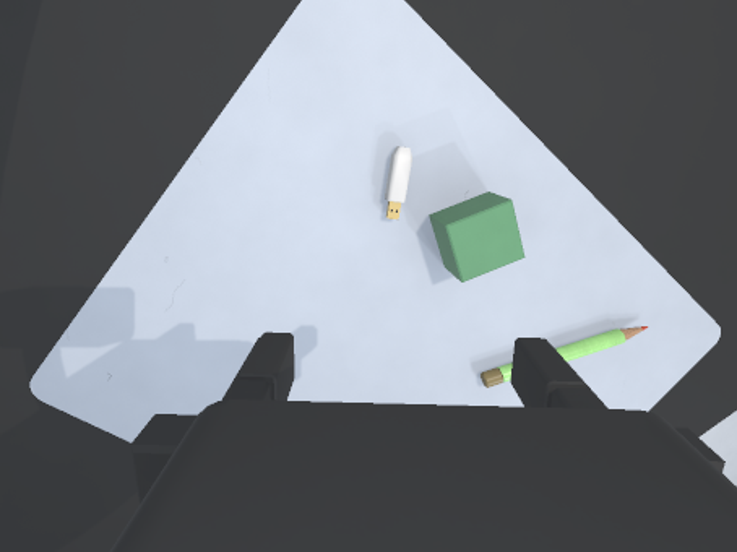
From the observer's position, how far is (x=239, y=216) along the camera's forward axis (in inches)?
10.79

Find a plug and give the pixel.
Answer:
(398, 181)

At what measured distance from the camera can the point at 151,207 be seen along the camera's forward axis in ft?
0.86

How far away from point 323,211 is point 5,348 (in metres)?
0.23

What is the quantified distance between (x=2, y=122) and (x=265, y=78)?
0.495ft

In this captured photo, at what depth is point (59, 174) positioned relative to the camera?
246 millimetres

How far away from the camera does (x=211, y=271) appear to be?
0.929 ft

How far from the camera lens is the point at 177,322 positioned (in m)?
0.29

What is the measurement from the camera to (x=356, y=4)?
244 millimetres

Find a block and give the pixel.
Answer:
(478, 236)

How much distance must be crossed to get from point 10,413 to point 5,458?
3.9cm

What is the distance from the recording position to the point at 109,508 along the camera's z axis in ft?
1.09

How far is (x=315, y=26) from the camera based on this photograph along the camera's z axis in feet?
0.80

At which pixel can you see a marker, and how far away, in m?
[568,353], 0.348 m

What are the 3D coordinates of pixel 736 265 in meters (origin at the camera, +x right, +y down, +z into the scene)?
(0.309, -0.010, 0.364)

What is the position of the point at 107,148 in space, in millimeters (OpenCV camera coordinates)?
(-157, -77, 246)

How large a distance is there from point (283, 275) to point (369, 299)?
65mm
